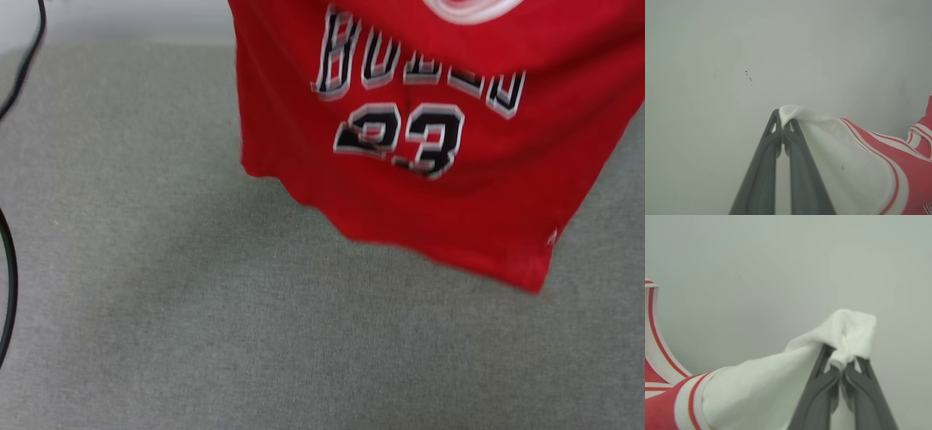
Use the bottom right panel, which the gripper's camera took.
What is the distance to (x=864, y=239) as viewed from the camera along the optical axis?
16.65 inches

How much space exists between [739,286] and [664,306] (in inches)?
12.66

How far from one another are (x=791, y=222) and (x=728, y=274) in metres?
0.221

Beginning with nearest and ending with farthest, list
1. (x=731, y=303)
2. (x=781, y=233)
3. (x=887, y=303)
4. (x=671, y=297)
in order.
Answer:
1. (x=887, y=303)
2. (x=781, y=233)
3. (x=731, y=303)
4. (x=671, y=297)

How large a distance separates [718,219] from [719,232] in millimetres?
29

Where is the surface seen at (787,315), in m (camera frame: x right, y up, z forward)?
(0.000, 0.018, 0.567)

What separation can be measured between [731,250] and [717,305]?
15.7 cm

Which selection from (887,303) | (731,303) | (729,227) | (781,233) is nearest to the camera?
(887,303)

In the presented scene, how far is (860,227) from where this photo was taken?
16.60 inches

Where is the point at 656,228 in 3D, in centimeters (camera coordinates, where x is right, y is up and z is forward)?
(-35.5, 25.8, 72.4)

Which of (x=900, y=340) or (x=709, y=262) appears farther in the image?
(x=709, y=262)

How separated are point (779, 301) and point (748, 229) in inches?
6.85

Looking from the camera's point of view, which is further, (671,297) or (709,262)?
(671,297)

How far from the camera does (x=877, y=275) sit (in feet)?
1.399

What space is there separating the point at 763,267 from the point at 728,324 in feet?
0.667

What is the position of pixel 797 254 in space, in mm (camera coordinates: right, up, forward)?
(19, 146, 509)

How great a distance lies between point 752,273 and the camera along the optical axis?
0.588 m

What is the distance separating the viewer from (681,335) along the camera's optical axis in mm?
809

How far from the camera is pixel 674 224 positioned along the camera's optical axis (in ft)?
2.235

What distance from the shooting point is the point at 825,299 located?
500 millimetres

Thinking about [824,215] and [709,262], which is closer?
[824,215]

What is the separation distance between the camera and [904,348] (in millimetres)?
433

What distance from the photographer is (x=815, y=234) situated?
476 millimetres
